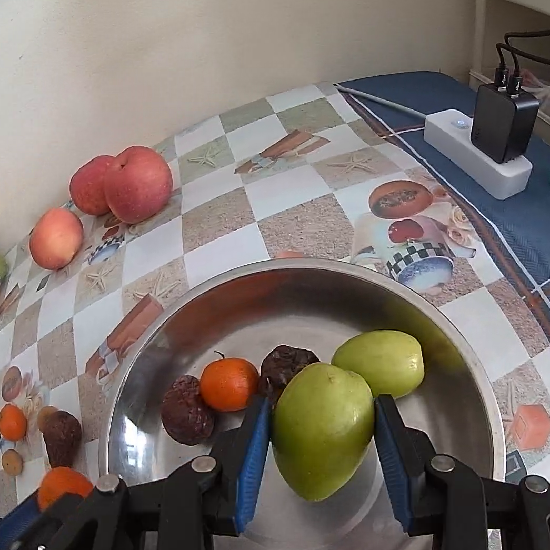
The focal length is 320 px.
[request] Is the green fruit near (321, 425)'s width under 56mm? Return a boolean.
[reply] true
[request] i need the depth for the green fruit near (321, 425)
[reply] 104mm
